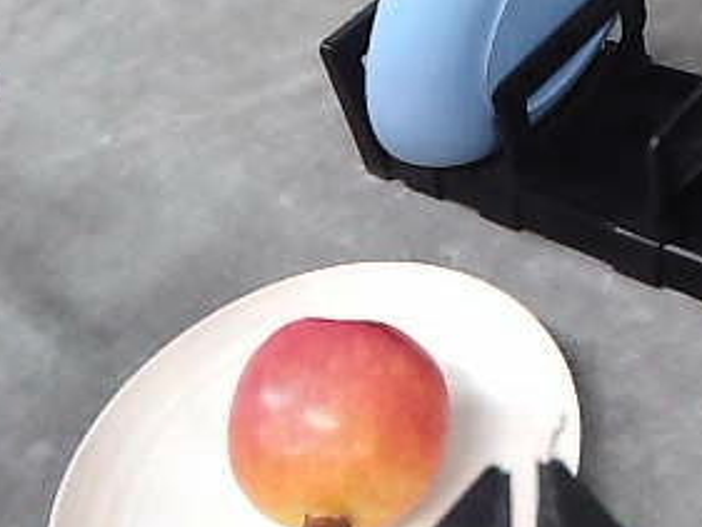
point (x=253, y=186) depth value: 59.9 centimeters
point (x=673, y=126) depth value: 43.7 centimeters
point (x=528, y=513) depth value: 11.0 centimeters
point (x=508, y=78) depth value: 46.8 centimeters
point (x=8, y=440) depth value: 52.1 centimeters
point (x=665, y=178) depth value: 44.0 centimeters
